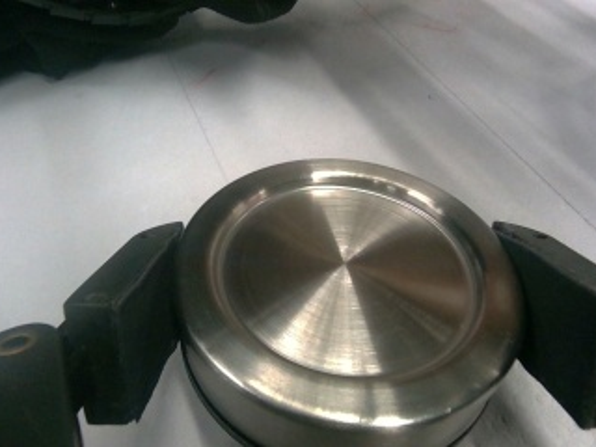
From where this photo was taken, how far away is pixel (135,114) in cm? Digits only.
15.8
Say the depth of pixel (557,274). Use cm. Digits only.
7.1
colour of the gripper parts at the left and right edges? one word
Black
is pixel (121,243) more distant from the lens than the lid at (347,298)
yep
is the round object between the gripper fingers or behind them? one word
Between
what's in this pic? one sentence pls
A round, shiny brushed-metal object sits between two dark gripper fingers above a whitish surface, with something dark at the top left.
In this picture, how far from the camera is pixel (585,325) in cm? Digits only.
6.5
